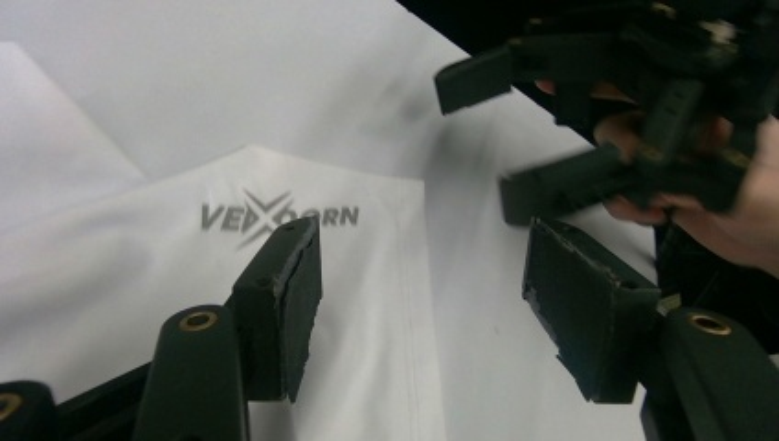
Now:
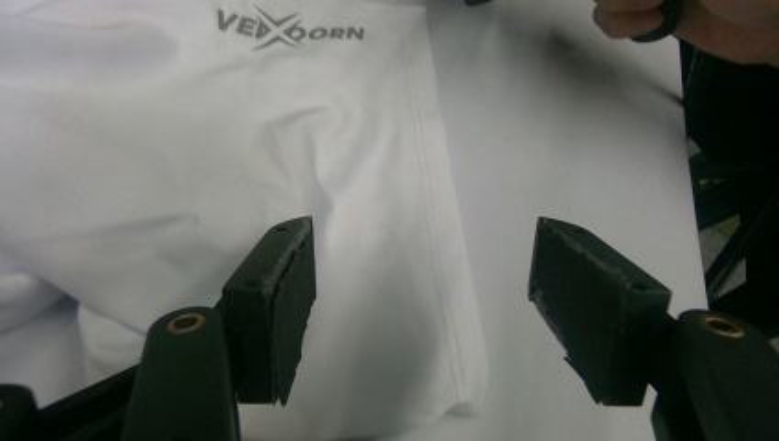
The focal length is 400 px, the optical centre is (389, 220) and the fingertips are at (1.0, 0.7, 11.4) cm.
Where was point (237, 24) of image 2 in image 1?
[223, 219]
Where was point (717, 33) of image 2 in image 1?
[714, 236]
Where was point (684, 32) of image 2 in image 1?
[681, 223]
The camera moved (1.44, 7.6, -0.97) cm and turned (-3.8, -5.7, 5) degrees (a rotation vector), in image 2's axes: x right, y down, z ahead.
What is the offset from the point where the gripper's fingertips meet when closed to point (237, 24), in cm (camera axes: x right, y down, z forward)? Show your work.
Same point in image 1: (223, 219)
Lens distortion: small
Without the rotation = (223, 219) rotated by (3.8, 5.7, -5) degrees = (267, 205)
Shift in y = 205 − 24 = 181 px
Pixels from centre = 205 − 220 = -15 px
Depth = (focal length × move down − pixels from centre × move ahead) ÷ shift = (400 × 7.6 − (-15) × (-0.97)) ÷ 181 = (3040 − 14.55) ÷ 181 = 3025.45 ÷ 181 = 16.7 cm
Right of the camera = (x − centre x) × depth ÷ focal length = (237 − 389) × 16.7 ÷ 400 = -6.3 cm
Down from the camera = (y − centre y) × depth ÷ focal length = (24 − 220) × 16.7 ÷ 400 = -8.2 cm
From the fingertips = (right, down, depth) − fingertips = (-6.3, -8.2, 16.7) − (1.0, 0.7, 11.4) = (-7.3, -8.9, 5.3) cm
Would closing now pinch that exact spot? no
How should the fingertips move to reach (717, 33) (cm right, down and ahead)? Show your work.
Same point in image 1: (714, 236)
Lens distortion: small
Without the rotation = (714, 236) rotated by (3.8, 5.7, -5) degrees = (786, 177)
Shift in y = 177 − 33 = 144 px
Pixels from centre = 177 − 220 = -43 px
Depth = (focal length × move down − pixels from centre × move ahead) ÷ shift = (400 × 7.6 − (-43) × (-0.97)) ÷ 144 = (3040 − 41.71) ÷ 144 = 2998.29 ÷ 144 = 20.8 cm
Right of the camera ≈ 17.2 cm
Down from the camera ≈ -9.8 cm
From the fingertips = (right, down, depth) − fingertips = (17.2, -9.8, 20.8) − (1.0, 0.7, 11.4) = (16.2, -10.5, 9.4) cm
Would closing now pinch that exact spot? no
